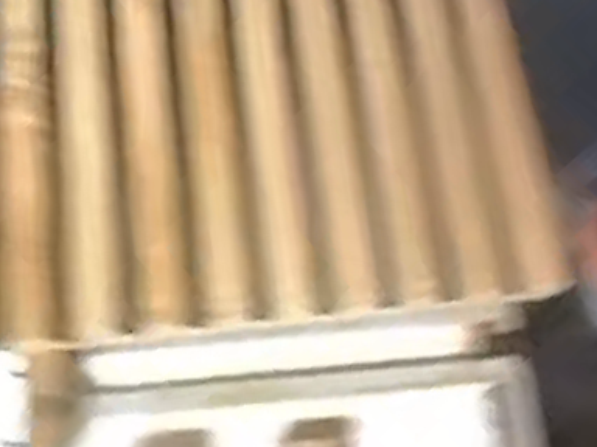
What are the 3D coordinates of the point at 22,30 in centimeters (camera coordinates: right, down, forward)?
(-14.6, -10.2, 55.0)

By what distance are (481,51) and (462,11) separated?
0.087ft

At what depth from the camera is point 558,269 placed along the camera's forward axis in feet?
1.796

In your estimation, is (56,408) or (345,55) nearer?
(56,408)

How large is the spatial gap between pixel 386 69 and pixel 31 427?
0.861 ft

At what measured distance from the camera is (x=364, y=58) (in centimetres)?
58.1

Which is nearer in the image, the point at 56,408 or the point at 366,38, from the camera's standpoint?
the point at 56,408

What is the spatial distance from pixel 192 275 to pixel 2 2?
0.179 metres

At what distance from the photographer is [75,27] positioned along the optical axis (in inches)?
21.99

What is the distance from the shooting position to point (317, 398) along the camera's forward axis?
54.8 centimetres

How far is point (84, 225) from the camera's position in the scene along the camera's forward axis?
0.533 m

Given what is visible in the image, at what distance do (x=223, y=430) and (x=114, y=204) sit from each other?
127mm

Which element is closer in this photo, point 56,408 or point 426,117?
point 56,408

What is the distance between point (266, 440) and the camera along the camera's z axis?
54.4 centimetres

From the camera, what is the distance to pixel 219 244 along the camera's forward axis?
540 millimetres

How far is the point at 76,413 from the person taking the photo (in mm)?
533

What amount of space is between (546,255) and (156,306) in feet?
0.660

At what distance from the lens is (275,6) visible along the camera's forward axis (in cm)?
57.7

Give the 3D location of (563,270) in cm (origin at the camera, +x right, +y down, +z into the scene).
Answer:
(13.6, 2.4, 54.7)

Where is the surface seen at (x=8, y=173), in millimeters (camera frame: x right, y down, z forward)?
(-146, -26, 532)

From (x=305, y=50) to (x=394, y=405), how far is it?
19.5 cm
